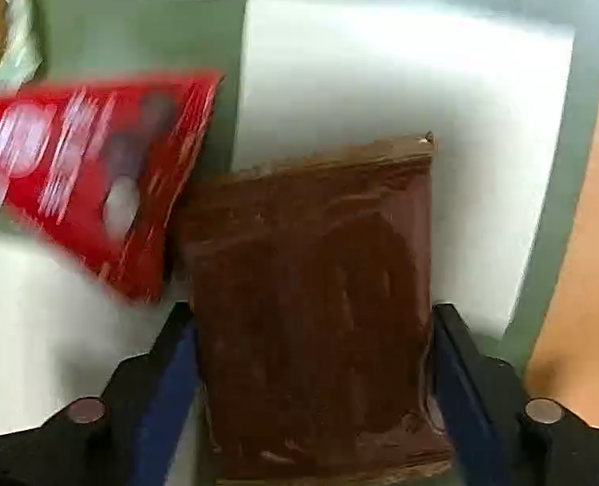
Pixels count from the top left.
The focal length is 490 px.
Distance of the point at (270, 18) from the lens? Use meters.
Approx. 0.114 meters.

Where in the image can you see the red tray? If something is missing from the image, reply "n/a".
n/a

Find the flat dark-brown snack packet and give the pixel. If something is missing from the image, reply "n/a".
(317, 309)

